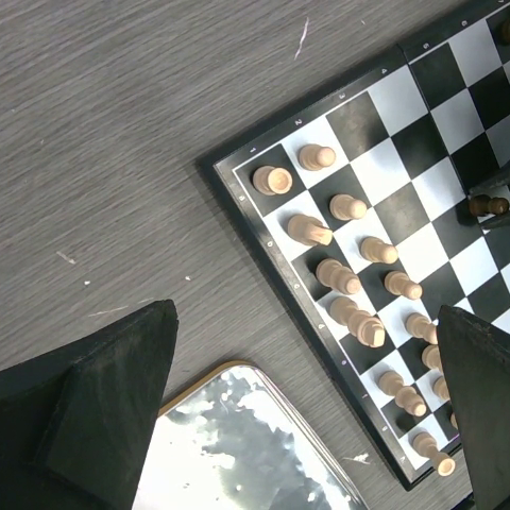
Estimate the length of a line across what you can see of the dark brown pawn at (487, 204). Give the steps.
True size ≈ 2.5 cm
Opposite edges: (469, 206), (508, 203)
Apparent size = √((508 - 469)² + (206 - 203)²) = 39 px
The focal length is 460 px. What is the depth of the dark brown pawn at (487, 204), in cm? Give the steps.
Depth = focal length · true size / apparent size = 460 · 2.5 / 39 = 29.5 cm
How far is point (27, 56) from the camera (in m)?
0.233
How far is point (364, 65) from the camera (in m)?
0.278
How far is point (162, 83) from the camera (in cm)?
25.6
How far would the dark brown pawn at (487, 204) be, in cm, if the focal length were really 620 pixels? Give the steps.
Depth = focal length · true size / apparent size = 620 · 2.5 / 39 = 39.7 cm
